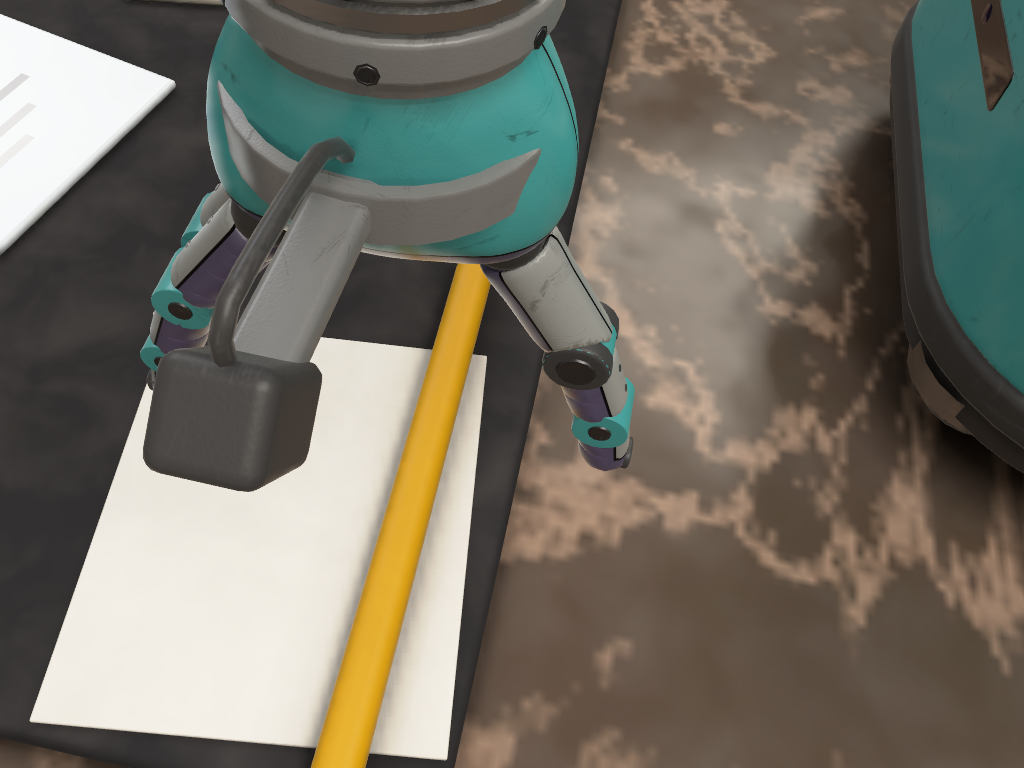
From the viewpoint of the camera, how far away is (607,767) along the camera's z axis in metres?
0.428

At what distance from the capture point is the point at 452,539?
467 mm

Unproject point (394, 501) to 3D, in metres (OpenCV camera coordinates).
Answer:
(-0.057, 0.057, 0.456)

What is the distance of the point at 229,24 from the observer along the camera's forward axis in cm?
16.9

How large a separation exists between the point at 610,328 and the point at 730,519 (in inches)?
12.07

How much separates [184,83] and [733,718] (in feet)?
1.730

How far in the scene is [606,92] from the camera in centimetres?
69.9

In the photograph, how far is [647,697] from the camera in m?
0.448

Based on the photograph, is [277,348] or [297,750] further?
[297,750]

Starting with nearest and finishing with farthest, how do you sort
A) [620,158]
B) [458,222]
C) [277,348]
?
[277,348]
[458,222]
[620,158]

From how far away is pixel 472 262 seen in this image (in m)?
0.192

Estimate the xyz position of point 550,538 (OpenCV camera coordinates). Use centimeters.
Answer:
(2.0, 8.1, 49.0)

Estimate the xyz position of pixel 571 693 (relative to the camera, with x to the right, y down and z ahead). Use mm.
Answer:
(28, 147, 446)

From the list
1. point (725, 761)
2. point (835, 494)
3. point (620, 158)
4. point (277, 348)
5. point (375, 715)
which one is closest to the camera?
point (277, 348)

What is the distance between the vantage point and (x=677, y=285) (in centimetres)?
59.8

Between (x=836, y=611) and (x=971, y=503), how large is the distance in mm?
114

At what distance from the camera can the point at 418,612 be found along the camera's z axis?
44.5 cm

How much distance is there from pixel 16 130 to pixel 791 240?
50.6 centimetres

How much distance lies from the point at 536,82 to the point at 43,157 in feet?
1.680

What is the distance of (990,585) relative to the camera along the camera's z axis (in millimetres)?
501

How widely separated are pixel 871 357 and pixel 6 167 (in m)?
0.544

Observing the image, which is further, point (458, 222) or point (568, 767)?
point (568, 767)
